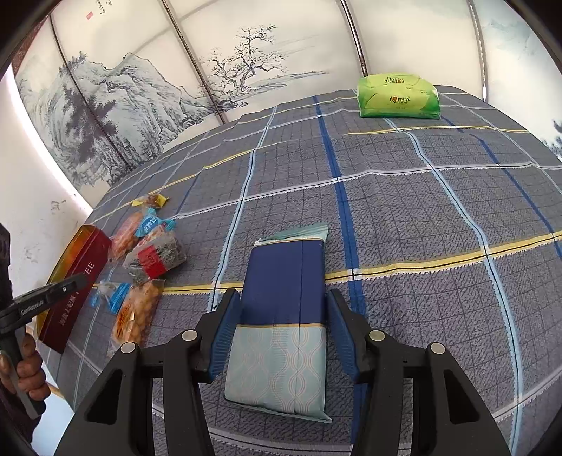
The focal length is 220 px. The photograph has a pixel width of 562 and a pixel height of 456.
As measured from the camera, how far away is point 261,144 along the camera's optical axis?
1.063ft

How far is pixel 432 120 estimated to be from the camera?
232 millimetres

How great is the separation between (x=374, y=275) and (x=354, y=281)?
13 millimetres

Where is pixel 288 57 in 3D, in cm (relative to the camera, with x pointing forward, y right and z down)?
(46.9, 1.8, -53.1)

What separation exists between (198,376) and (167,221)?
0.227m

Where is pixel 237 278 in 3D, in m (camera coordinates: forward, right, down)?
(0.161, -0.034, 0.031)

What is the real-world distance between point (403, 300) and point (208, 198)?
0.241 m

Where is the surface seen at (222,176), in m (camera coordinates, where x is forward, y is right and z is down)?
(0.290, -0.084, -0.087)

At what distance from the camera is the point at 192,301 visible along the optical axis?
0.525 feet

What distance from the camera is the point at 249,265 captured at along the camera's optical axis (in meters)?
0.145

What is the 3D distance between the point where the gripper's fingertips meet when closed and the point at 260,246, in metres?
0.042

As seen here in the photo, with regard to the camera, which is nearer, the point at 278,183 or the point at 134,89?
the point at 278,183

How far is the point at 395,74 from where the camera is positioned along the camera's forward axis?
250 mm

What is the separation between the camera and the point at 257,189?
0.233 metres

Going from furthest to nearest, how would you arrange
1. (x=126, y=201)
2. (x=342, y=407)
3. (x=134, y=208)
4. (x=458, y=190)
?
(x=126, y=201) > (x=134, y=208) > (x=458, y=190) > (x=342, y=407)

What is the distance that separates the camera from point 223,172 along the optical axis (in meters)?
0.299

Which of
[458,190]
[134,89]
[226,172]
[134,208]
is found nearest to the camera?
[458,190]

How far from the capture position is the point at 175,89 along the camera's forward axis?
543mm

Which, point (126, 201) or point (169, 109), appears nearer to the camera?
point (126, 201)

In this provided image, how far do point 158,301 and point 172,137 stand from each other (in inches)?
29.02

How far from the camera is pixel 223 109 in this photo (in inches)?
24.43

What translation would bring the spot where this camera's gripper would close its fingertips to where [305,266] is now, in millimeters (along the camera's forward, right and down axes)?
(1, 13, -19)

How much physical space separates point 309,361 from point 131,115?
36.59 inches

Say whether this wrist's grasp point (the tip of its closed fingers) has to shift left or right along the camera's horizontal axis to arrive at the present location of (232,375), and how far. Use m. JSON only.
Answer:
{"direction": "left", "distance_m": 0.028}

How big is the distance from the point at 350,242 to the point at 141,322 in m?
0.185

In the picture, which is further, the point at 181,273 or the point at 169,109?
the point at 169,109

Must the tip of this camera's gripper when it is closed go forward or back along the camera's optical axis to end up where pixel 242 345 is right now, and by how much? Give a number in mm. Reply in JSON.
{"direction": "back", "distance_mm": 21}
